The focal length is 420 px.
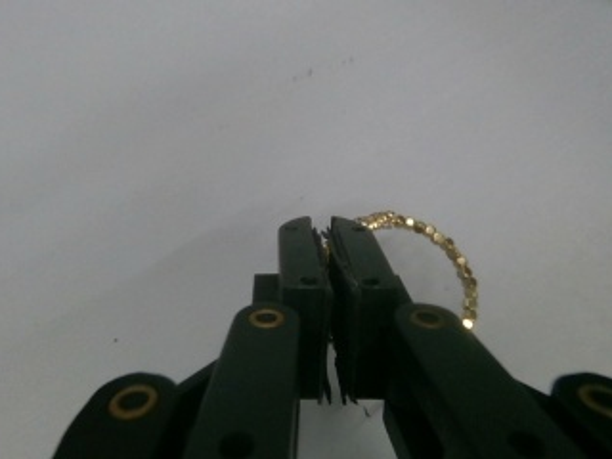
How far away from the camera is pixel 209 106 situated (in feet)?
0.491

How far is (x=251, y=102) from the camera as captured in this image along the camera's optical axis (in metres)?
0.151

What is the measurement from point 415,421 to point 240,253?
74 mm

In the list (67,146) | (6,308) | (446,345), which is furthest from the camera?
(67,146)

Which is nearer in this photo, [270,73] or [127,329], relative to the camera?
[127,329]

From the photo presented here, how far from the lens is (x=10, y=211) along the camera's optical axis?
12.8 cm

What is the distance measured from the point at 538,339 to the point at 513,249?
28mm

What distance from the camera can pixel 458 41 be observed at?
0.171m

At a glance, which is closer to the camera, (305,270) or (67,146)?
(305,270)

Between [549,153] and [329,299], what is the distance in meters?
0.116

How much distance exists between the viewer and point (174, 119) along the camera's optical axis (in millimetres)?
146

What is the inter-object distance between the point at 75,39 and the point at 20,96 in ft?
0.107

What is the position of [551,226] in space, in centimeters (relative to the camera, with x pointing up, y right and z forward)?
(0.1, 8.0, 14.1)

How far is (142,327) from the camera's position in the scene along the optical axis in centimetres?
11.8

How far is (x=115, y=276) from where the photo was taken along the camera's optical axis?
12.3 cm

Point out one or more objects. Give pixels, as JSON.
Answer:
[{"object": "thin gold beaded bracelet", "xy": [431, 251]}]

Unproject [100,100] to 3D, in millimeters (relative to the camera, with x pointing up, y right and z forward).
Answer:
(47, -76, 147)

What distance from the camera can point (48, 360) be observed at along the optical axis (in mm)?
112
